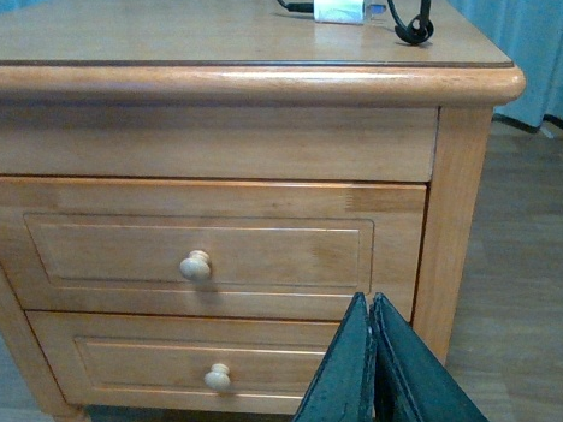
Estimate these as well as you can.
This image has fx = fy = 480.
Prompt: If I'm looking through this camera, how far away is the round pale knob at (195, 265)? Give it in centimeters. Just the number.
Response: 39.7

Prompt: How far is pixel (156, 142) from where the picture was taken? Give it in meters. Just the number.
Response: 0.363

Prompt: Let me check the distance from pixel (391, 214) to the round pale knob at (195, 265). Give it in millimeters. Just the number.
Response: 163

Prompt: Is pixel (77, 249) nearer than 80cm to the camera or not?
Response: yes

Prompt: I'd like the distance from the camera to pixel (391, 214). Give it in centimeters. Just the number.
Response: 37.2

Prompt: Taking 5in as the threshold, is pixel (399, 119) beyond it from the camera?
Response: yes

